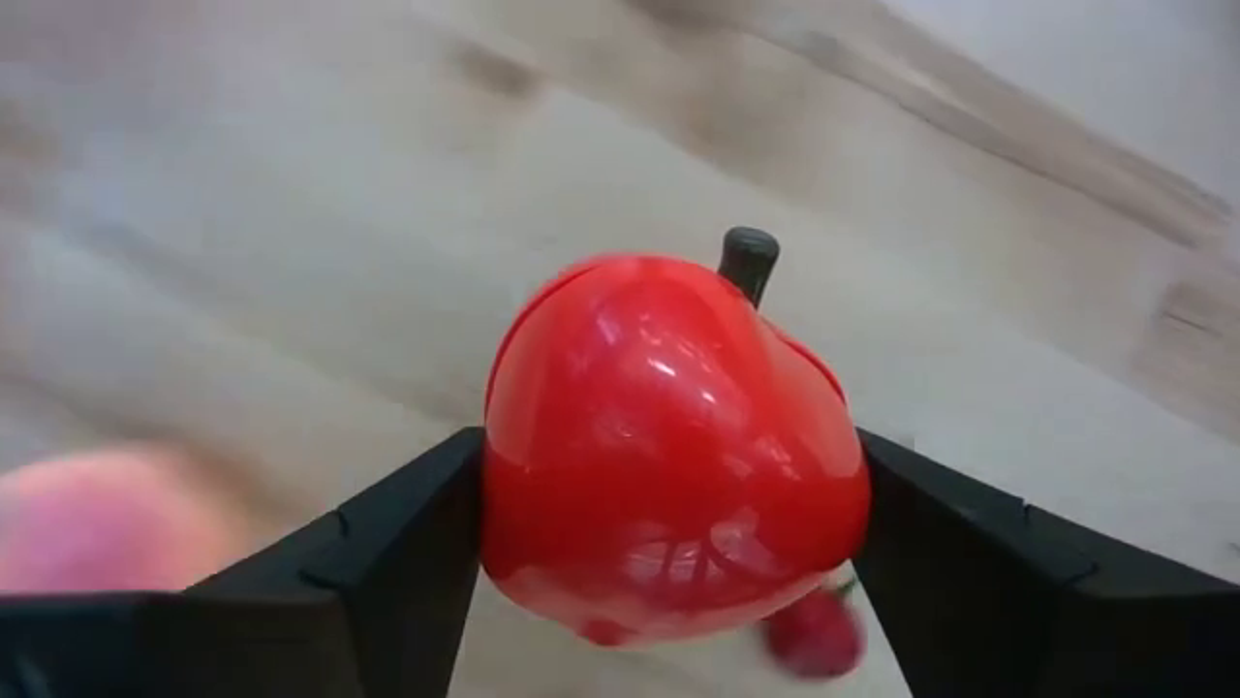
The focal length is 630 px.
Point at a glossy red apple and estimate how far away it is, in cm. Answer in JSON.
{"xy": [667, 450], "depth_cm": 7.8}
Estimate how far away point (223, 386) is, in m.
0.156
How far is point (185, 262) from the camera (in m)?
0.155
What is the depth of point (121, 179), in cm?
15.4
